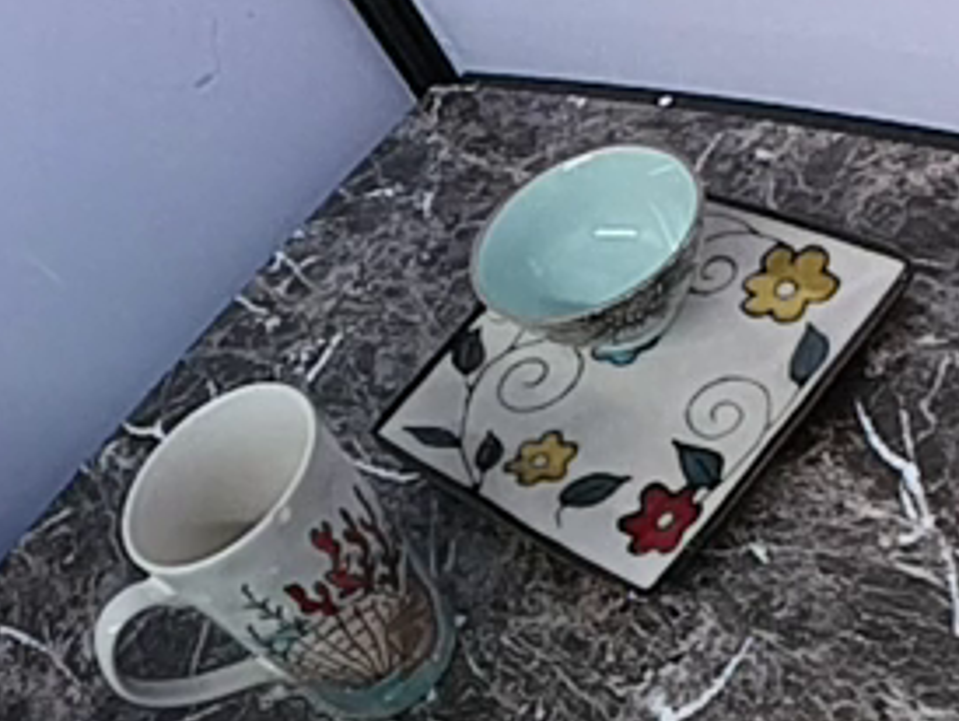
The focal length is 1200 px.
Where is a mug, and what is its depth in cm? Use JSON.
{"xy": [302, 572], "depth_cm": 45.5}
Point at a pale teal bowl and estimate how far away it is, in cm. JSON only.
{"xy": [582, 257], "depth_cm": 57.8}
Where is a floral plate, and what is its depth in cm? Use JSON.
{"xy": [614, 456], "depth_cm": 53.8}
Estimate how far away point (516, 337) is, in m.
0.622
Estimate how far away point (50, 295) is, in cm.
80.6
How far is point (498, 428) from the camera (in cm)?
58.9
